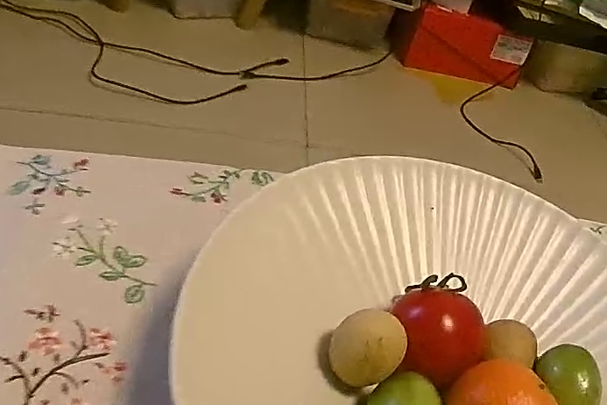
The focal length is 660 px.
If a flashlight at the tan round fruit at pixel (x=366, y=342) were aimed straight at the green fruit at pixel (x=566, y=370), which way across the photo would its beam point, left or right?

Right

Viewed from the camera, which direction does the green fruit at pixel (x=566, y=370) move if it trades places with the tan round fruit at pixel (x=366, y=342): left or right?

Left

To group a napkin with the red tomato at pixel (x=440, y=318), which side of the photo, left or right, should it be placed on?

Right

